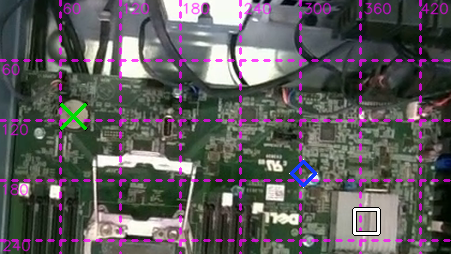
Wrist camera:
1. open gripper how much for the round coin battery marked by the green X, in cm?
2.0
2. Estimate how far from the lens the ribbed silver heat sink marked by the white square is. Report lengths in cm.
29.7
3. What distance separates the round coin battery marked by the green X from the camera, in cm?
29.4
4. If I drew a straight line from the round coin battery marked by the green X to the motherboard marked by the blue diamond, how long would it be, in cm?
16.8
